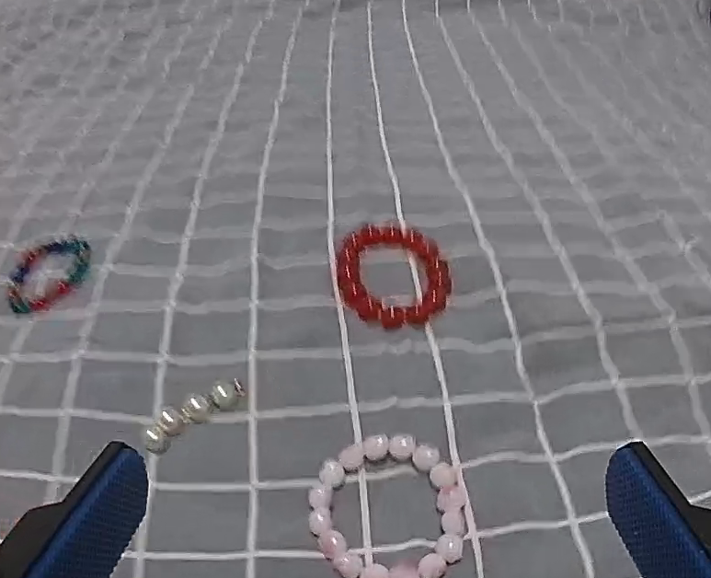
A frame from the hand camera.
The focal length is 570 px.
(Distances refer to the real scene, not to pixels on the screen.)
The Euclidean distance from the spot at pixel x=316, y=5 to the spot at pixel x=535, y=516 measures 29.2 inches.
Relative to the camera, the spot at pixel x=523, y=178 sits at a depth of 16.7 inches.
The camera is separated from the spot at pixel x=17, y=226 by 15.0 inches.
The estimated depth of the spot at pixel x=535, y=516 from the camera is 9.1 inches.
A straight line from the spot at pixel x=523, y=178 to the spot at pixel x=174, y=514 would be 13.5 inches long.
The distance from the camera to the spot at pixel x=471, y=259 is 13.7 inches.
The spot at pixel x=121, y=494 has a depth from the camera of 3.8 inches.
